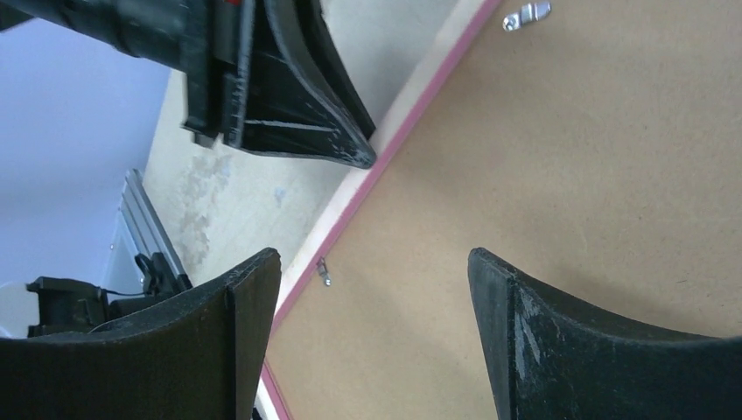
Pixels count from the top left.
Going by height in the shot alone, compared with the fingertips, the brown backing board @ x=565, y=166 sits higher.
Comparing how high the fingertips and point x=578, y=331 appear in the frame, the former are higher.
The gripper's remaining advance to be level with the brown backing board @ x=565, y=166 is 49 mm.
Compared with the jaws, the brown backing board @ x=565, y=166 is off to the right.
